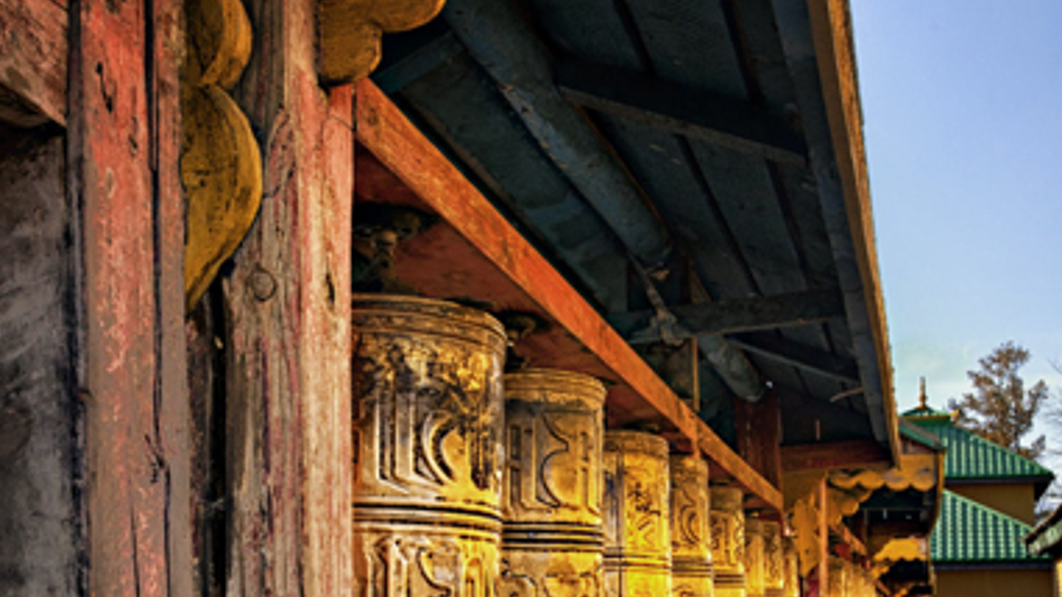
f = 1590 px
- How far does the horizontal wooden rail at [522, 283] lie from the point of view of this shot? I need it in metres. Reply in plain English.
- Seen from the camera, the horizontal wooden rail at [522, 283] lies at a depth of 1.79 metres.
- pixel [59, 171] further than 2 metres from cam
Return a boolean.
- false
- Is the gap between the camera and the wooden bracket at [210, 76] smaller than 0.94 metres? Return a boolean.
- false
- depth of the brass cylinder at [427, 511]
I need it in metres. Reply in plain English.
- In this image, the depth of the brass cylinder at [427, 511] is roughly 1.63 metres.
- How far off is the wooden bracket at [210, 76] from the brass cylinder at [427, 511]? I need it in metres. Reply in plain English.
- distance from the brass cylinder at [427, 511] to the wooden bracket at [210, 76] is roughly 0.54 metres
- Tell me how far into the scene pixel [224, 355] sits, measured from the camera. I need it in metres. Reply in plain English.
- Pixel [224, 355] lies at roughly 1.29 metres from the camera.
- Straight-line distance, pixel [65, 492] to the horizontal wooden rail at [522, 283]? I need it in metres. Reply in plain English.
- The real-world distance between pixel [65, 492] and the horizontal wooden rail at [522, 283] is approximately 0.79 metres.
- Give me the depth of pixel [402, 433]. I need it in metres. Reply in plain English.
- Pixel [402, 433] has a depth from the camera of 1.64 metres.
